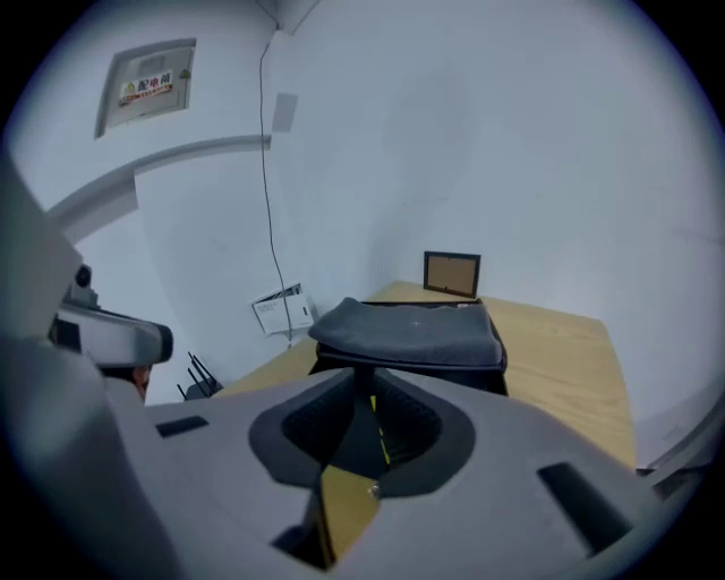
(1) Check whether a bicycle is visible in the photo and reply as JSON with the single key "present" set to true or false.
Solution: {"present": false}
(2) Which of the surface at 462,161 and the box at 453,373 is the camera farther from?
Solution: The surface at 462,161.
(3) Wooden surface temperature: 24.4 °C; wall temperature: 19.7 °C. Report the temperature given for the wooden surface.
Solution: 24.4 °C
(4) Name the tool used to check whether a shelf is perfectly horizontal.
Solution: A spirit level
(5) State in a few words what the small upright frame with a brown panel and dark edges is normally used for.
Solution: Displaying a picture
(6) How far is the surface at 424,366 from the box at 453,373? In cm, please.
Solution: 3.5 centimetres.
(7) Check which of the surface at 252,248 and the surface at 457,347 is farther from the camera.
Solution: The surface at 252,248.
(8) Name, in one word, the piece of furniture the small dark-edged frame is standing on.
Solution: Table
